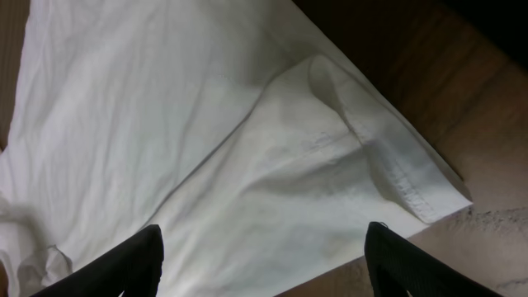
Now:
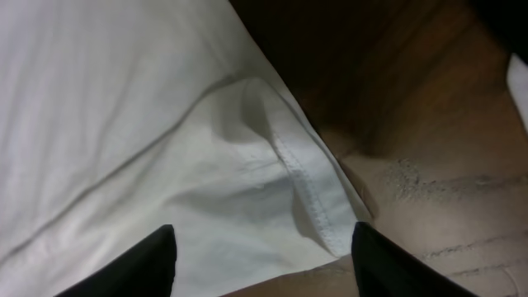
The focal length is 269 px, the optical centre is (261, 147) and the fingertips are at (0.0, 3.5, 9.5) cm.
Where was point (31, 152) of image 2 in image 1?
[126, 167]
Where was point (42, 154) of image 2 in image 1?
[134, 168]
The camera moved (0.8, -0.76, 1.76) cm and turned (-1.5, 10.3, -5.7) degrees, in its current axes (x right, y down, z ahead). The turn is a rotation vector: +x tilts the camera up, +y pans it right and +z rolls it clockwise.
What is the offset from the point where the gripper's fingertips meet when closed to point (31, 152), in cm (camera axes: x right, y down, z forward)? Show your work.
Match in image 1: (126, 167)
Lens distortion: small
Without the rotation = (126, 167) rotated by (1.5, -10.3, 5.7) degrees = (58, 144)
Parallax in x = 58 - 31 = 27 px
Pixels from centre = 58 - 261 = -203 px
Depth = (focal length * move right - pixels from centre * move ahead) / parallax = (269 * 0.8 - (-203) * 1.76) / 27 = (215.2 - (-357.28)) / 27 = 572.48 / 27 = 21.2 cm
Right of the camera ≈ -18.4 cm
Down from the camera ≈ 0.4 cm
Offset = (right, down, depth) - fingertips = (-18.4, 0.4, 21.2) - (0.0, 3.5, 9.5) = (-18.4, -3.1, 11.7) cm
Between the fingers? no
